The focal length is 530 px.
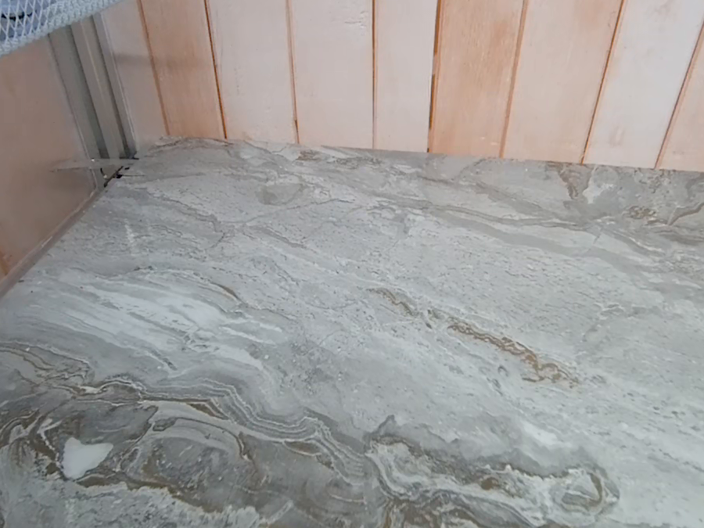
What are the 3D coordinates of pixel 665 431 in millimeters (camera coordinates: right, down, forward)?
(145, 73, 232)

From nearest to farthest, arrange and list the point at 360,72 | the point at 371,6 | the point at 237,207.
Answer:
1. the point at 237,207
2. the point at 371,6
3. the point at 360,72

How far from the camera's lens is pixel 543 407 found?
0.245 metres

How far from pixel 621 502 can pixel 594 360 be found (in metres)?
0.076

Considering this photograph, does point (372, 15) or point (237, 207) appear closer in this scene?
point (237, 207)

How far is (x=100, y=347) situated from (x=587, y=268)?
287 mm

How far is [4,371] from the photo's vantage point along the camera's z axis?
27.3 cm

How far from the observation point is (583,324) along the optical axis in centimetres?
28.7

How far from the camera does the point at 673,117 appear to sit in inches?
16.97

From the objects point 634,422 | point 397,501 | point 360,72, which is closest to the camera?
point 397,501

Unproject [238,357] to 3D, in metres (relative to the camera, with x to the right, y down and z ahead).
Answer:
(-0.058, 0.046, 0.275)

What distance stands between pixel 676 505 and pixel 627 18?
1.123 ft

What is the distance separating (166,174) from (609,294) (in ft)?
1.103

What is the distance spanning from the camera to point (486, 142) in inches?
18.37

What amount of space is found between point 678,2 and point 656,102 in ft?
0.232

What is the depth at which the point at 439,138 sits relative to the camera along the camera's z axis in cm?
47.0

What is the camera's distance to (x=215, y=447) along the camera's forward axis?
0.234 metres

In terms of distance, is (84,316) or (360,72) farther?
(360,72)

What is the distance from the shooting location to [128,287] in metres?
0.322

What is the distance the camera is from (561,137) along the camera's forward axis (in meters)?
0.454

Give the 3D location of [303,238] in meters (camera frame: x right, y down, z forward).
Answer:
(-0.032, -0.015, 0.358)

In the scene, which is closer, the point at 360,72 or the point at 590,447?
the point at 590,447

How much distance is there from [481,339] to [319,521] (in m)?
0.125
